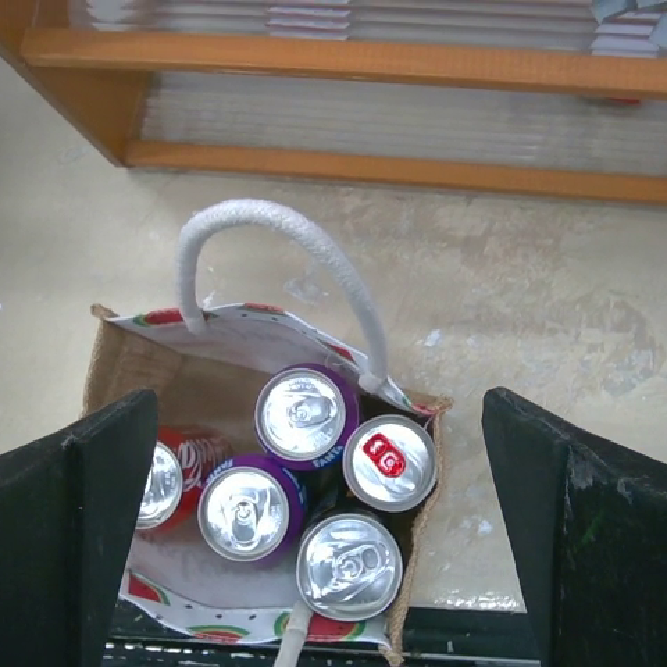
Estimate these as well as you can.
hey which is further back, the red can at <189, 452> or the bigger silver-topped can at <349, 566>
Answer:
The red can
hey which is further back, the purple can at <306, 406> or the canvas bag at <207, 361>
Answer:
The canvas bag
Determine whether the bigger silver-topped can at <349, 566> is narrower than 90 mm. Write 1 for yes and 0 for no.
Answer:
1
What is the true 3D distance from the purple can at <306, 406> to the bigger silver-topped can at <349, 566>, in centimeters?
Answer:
Roughly 9.1 cm
